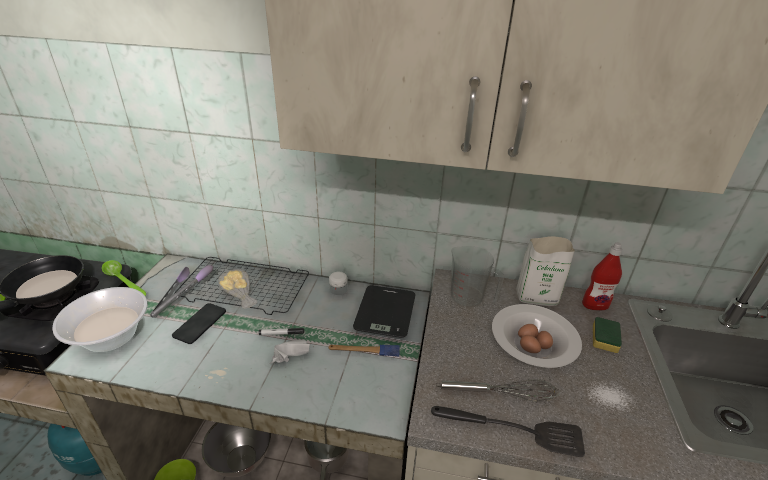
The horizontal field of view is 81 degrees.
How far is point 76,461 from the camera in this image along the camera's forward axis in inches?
66.41

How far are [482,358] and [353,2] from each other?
877mm

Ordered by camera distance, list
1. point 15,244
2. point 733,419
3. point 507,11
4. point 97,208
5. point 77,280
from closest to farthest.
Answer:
point 507,11 → point 733,419 → point 77,280 → point 97,208 → point 15,244

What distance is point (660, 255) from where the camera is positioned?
131.6 cm

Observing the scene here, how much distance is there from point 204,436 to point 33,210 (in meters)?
1.119

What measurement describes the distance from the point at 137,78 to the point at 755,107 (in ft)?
4.926

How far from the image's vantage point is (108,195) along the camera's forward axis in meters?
1.600

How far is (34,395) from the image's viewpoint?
1378 mm

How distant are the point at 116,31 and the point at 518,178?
1209 millimetres

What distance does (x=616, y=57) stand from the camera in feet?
2.537

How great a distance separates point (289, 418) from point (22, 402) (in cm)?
88.4

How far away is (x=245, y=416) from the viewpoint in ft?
3.803

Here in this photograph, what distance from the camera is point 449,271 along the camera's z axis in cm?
148.1

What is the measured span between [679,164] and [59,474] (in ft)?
7.689

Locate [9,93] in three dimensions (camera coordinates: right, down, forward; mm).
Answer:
(-1207, -472, 1449)

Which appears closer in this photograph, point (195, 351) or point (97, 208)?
point (195, 351)

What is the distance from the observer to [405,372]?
1.258 meters

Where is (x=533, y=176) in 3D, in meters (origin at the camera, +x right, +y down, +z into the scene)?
(0.419, -0.178, 1.262)

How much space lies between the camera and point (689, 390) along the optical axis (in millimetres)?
1313

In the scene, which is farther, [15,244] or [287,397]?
[15,244]

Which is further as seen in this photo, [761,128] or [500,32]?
[761,128]

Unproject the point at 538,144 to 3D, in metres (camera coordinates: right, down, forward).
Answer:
(0.302, -0.187, 0.879)

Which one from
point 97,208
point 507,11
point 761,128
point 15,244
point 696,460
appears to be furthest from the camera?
point 15,244
